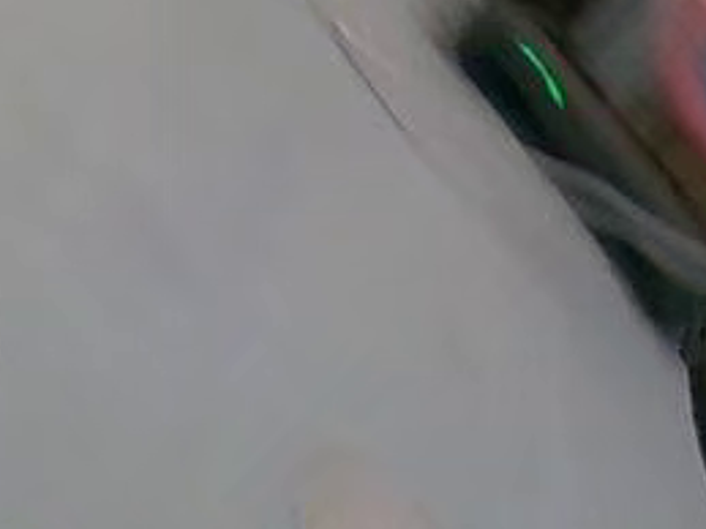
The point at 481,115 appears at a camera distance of 52 cm.
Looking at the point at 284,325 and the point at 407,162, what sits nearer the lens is the point at 284,325.
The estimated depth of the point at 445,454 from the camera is 32 cm.
